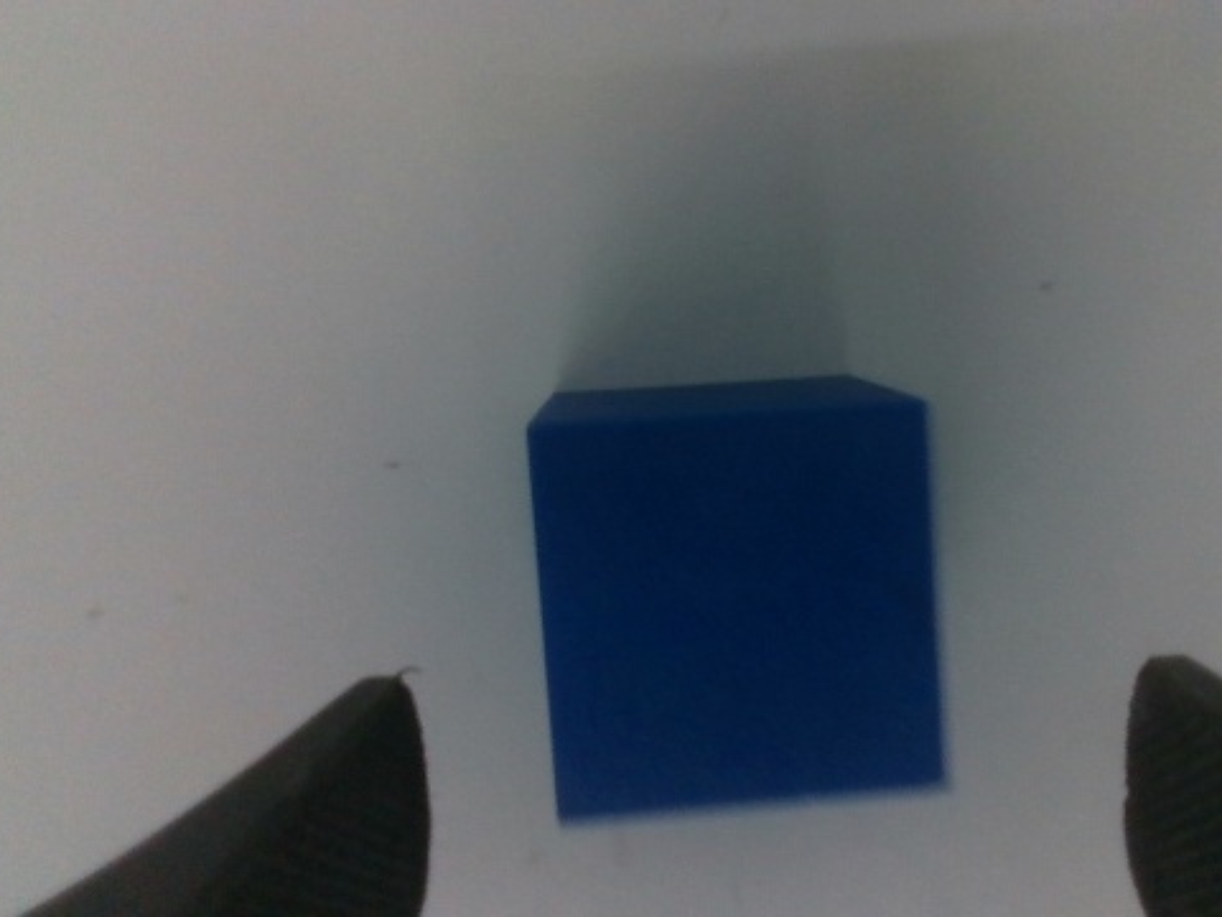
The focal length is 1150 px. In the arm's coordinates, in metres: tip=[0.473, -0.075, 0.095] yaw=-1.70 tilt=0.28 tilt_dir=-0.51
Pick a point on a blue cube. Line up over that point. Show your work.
Blue cube: pixel (737, 599)
Going straight down, the gripper lands at: (754, 665)
Offset right in the picture ≈ -0.002 m
Offset up in the picture ≈ 0.009 m
Picture right, in the arm's axes = (cos(yaw), sin(yaw)) = (cos(-1.70), sin(-1.70)) = (-0.129, -0.992)
Picture up, in the arm's axes = (-sin(yaw), cos(yaw)) = (0.992, -0.129)
Move = offset right × picture right + offset up × picture up = -0.002 × (-0.129, -0.992) + 0.009 × (0.992, -0.129) = (0.009, 0.001) m
New position = tip + move = (0.473, -0.075) + (0.009, 0.001) = (0.482, -0.074) m
Distance to move = √(0.009² + 0.001²) = 0.009 m
Already lined up (within 0.02 m)? 0.009 < 0.02, so yes
